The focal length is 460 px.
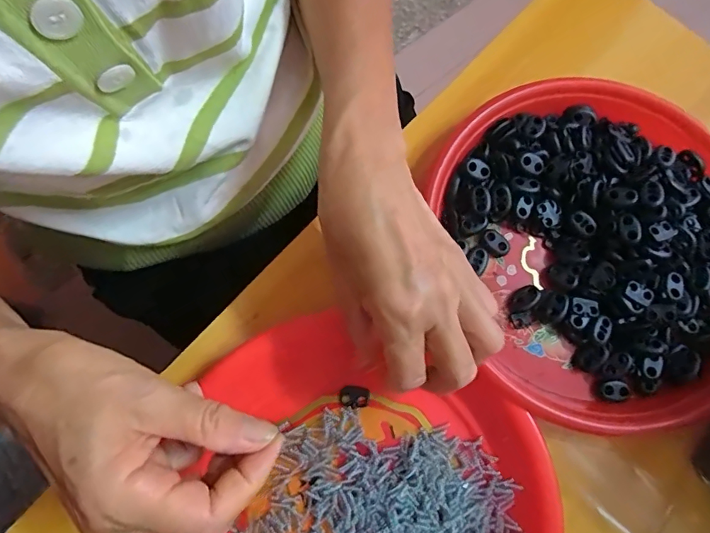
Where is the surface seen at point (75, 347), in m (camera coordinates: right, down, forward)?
(-0.127, 0.036, 0.222)

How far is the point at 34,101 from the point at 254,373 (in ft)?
0.574

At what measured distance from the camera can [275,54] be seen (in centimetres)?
30.7

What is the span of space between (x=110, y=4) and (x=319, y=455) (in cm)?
25.7

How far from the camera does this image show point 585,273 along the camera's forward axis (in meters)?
0.301

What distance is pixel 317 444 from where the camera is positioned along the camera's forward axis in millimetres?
290

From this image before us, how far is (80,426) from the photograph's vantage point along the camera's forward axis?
7.90 inches

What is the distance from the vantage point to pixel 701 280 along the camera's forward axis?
29.0 centimetres

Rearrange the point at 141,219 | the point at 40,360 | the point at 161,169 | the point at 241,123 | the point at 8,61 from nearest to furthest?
1. the point at 8,61
2. the point at 40,360
3. the point at 161,169
4. the point at 241,123
5. the point at 141,219

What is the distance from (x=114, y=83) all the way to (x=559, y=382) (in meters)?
0.308

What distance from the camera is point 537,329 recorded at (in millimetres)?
304

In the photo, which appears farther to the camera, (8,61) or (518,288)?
(518,288)

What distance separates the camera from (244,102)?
0.298 m

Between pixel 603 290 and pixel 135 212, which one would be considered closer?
pixel 603 290

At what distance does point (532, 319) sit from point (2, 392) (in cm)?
28.6

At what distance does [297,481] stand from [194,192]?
0.646 feet

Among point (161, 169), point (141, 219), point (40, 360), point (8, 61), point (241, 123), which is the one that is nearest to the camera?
point (8, 61)

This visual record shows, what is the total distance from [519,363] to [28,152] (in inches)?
11.63

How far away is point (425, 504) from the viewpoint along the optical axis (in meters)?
0.276

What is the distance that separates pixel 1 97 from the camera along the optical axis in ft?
0.621

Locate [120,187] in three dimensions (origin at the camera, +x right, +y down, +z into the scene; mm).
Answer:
(-147, -51, 299)

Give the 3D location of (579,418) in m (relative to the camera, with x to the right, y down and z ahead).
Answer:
(0.138, 0.092, 0.275)

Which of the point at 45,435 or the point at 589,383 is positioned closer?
the point at 45,435
